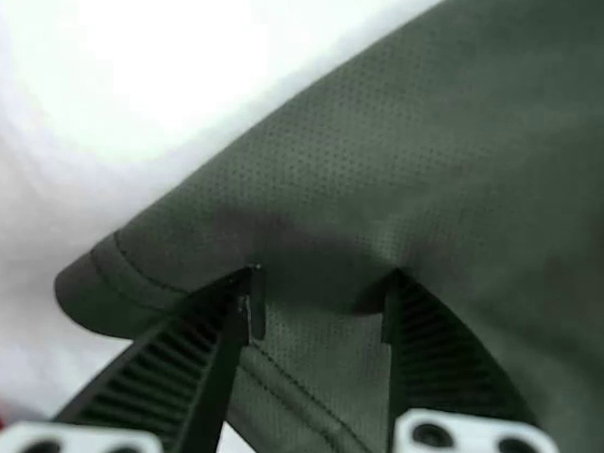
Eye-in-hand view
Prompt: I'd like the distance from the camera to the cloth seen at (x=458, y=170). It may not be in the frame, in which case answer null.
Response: 12.1 cm

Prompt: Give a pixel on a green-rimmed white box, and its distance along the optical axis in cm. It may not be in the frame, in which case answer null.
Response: null

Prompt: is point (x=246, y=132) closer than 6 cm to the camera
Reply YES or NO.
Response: NO

